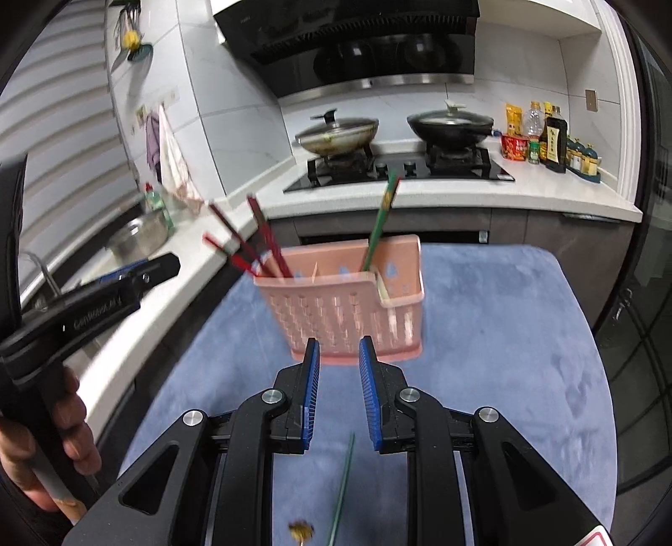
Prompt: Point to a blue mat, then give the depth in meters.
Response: (503, 336), 0.315 m

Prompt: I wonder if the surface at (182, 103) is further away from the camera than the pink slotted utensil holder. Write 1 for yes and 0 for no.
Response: 1

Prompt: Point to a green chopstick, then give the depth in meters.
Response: (379, 218), 0.263 m

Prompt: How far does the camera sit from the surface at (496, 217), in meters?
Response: 0.620

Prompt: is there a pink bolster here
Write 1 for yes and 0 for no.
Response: 0

